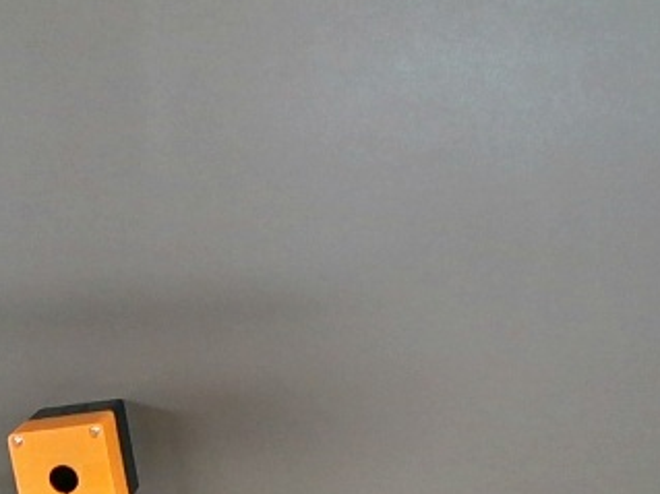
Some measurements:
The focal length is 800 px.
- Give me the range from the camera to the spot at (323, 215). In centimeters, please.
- Around 61.6cm
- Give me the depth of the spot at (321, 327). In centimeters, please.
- Around 62.5cm
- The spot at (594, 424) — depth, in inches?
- Around 24.9in
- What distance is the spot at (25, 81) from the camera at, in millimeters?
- Around 606mm
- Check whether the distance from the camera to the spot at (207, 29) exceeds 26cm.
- Yep
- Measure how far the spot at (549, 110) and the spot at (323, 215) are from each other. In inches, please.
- Around 7.4in
